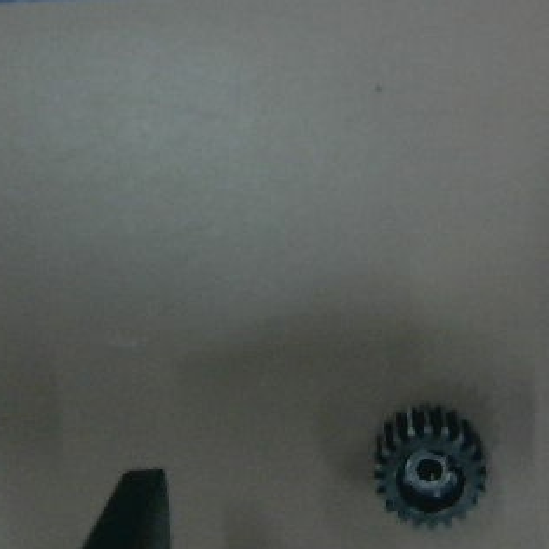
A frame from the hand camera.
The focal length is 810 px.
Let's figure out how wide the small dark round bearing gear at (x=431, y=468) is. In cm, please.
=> 2.2 centimeters.
